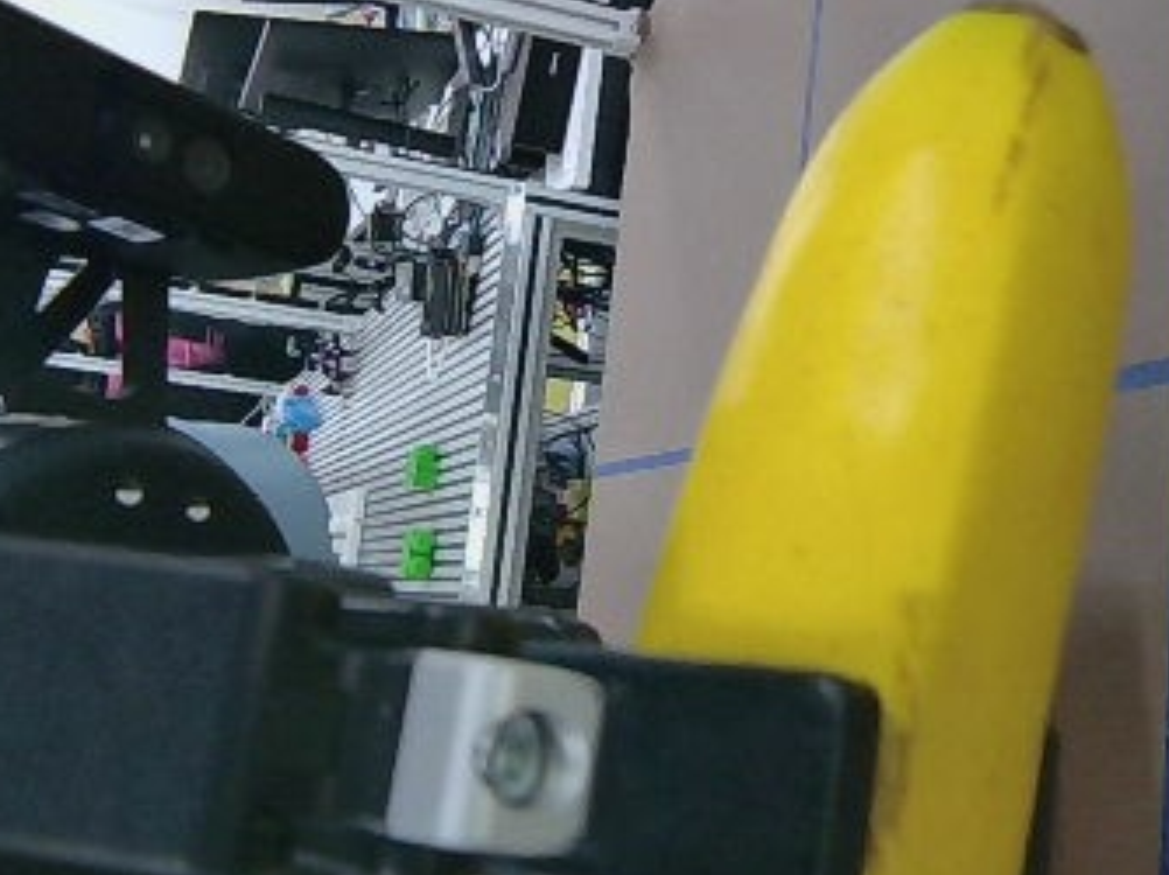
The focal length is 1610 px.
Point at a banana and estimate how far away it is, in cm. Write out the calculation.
Position in the image: (876, 523)
Opposite edges: (660, 562), (1059, 634)
Size in pixels = √((1059 - 660)² + (634 - 562)²) = 405 px
True size ≈ 3.9 cm
Depth = focal length × true size / size in pixels = 1610 × 3.9 / 405 = 15.5 cm
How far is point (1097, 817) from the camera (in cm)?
63.2
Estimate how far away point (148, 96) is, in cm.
26.0
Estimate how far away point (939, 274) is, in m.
0.151
